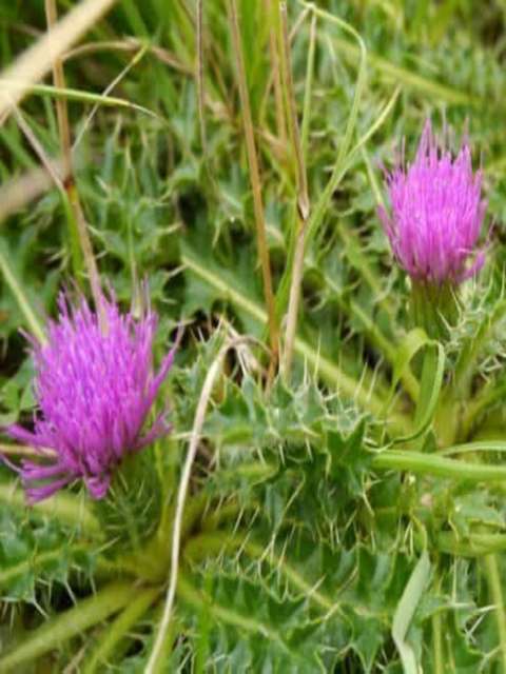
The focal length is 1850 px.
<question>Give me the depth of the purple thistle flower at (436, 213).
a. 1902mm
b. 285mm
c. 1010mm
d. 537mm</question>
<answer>b. 285mm</answer>
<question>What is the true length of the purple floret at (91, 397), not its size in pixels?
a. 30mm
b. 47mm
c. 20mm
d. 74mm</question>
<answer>a. 30mm</answer>
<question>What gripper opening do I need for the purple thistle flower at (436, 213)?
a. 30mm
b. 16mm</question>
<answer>b. 16mm</answer>
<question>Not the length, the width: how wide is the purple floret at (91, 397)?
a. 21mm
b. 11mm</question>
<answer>a. 21mm</answer>
